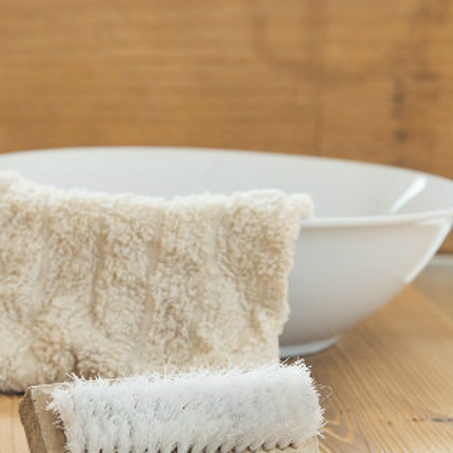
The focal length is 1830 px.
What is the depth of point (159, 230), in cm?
71.9
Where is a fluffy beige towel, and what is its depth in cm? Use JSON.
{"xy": [116, 282], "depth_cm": 72.5}
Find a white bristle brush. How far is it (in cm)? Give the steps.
Pixel: (169, 427)
Edges: (29, 442), (320, 410)
Apparent size = sqrt((320 - 29)^2 + (442 - 410)^2) = 293 px
Real size: about 9.8 cm
Depth = focal length * real size / apparent size = 1830 * 9.8 / 293 = 61.2 cm
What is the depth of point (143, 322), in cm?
72.7
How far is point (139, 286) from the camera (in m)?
0.724
